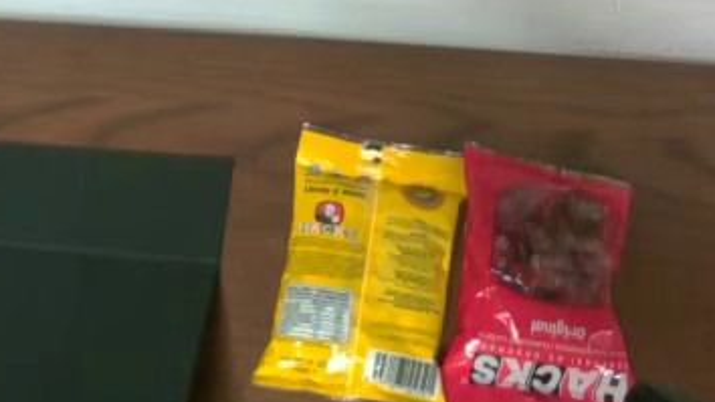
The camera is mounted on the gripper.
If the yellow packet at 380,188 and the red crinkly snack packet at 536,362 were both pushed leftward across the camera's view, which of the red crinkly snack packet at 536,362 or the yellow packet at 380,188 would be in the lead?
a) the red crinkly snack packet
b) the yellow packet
b
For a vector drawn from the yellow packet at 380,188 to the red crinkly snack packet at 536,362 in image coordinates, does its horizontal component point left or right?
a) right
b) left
a
